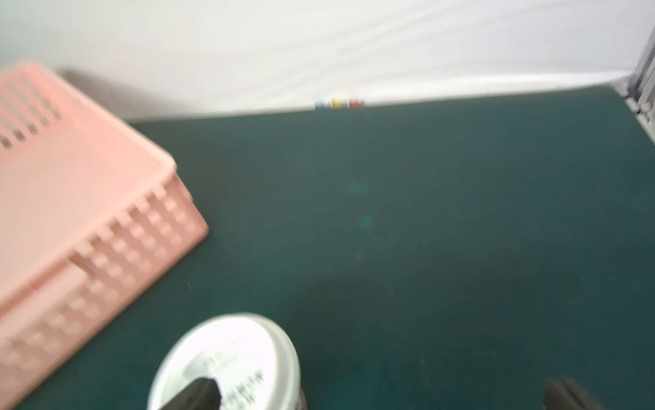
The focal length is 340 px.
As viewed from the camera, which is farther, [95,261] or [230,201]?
[230,201]

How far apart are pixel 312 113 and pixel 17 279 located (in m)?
0.317

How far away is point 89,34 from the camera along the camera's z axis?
461mm

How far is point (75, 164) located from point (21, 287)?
0.867 ft

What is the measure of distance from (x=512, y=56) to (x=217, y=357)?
0.428 meters

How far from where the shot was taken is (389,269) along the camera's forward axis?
285mm

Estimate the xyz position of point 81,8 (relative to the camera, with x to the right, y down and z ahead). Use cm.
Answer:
(-28.5, -21.5, 44.0)

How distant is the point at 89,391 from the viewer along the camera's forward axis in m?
0.275

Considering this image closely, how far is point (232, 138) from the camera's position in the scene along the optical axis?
0.447 m

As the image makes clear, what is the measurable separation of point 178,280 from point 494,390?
0.273 m

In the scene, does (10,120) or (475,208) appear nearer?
(475,208)

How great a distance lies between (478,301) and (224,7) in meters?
0.398

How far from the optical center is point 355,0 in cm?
37.8

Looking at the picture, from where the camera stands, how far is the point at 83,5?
43.7cm

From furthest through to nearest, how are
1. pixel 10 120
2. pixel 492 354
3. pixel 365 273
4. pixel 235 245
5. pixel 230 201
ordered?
1. pixel 10 120
2. pixel 230 201
3. pixel 235 245
4. pixel 365 273
5. pixel 492 354

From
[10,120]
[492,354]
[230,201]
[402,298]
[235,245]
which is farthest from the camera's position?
[10,120]

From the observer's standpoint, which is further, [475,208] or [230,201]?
[230,201]

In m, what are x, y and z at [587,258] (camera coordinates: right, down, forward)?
(0.216, 0.041, 0.252)

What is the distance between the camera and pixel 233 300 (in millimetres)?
298

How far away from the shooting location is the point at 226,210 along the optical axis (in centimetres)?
36.7

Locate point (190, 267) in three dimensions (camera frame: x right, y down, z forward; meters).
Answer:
(-0.124, 0.054, 0.330)

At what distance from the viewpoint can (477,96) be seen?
16.22 inches

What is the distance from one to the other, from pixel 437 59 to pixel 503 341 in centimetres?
31.6
